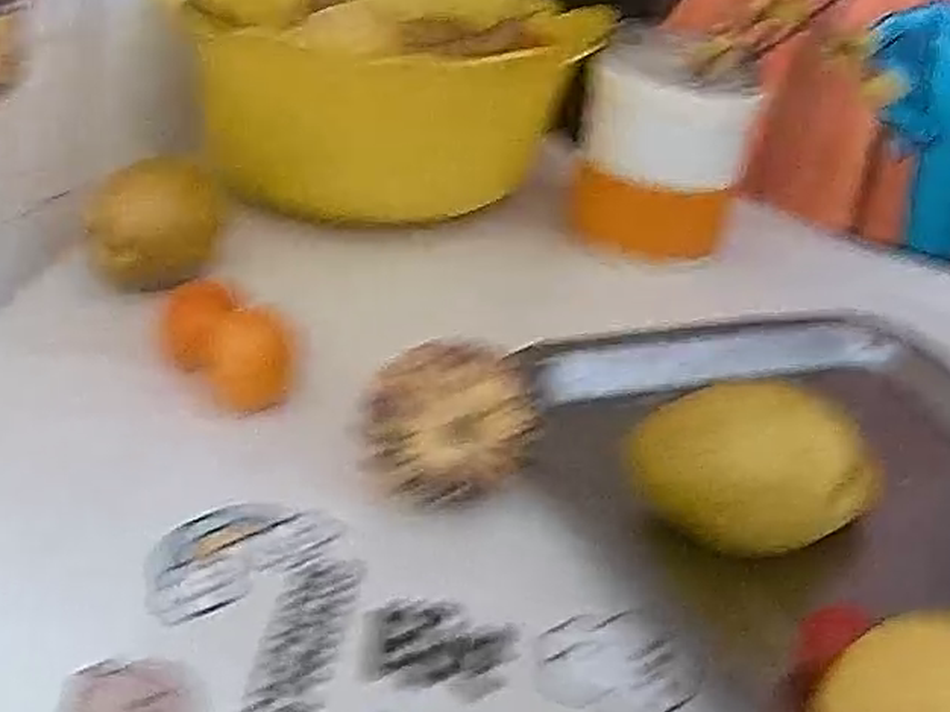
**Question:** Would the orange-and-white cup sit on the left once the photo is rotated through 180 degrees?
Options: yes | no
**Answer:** yes

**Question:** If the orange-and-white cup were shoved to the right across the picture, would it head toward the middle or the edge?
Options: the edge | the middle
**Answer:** the edge

